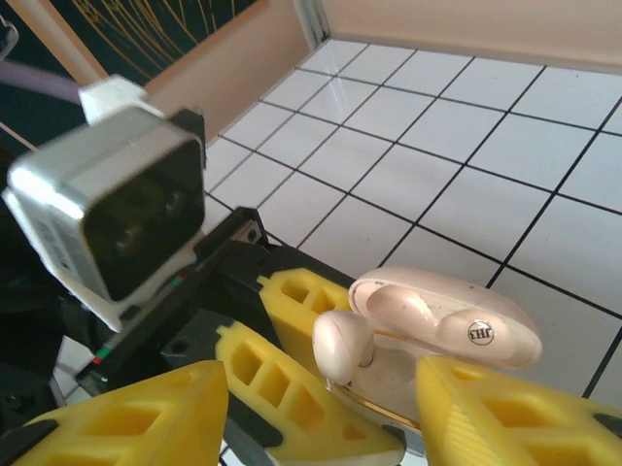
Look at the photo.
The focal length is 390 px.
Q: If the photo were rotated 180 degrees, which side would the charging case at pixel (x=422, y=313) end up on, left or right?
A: Left.
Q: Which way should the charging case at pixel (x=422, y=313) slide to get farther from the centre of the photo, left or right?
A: Right.
